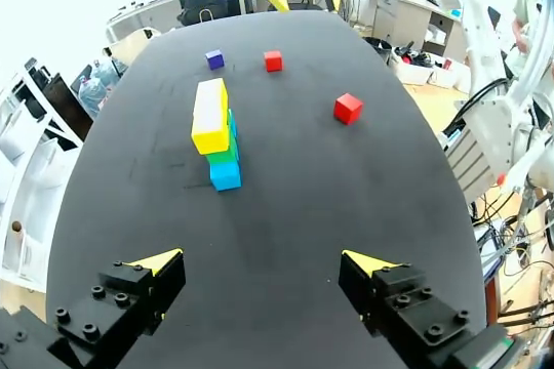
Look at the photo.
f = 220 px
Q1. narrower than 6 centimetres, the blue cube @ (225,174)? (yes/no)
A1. Yes

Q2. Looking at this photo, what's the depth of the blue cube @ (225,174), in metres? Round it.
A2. The camera is 0.24 metres from the blue cube @ (225,174).

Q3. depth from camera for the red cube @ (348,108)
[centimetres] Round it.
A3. 27 centimetres from the camera.

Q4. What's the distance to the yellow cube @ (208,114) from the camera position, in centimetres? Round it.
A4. The depth is 21 centimetres.

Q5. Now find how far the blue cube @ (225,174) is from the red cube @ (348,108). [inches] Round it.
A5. About 7 inches apart.

